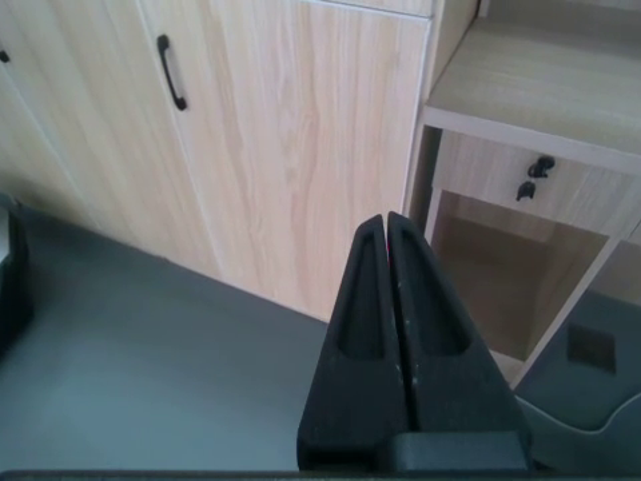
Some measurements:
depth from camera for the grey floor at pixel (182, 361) 0.962 m
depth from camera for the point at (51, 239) 1.188 m
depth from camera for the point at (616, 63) 0.584 m
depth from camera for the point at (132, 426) 0.886 m
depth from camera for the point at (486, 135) 0.508 m
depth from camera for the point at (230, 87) 0.622 m
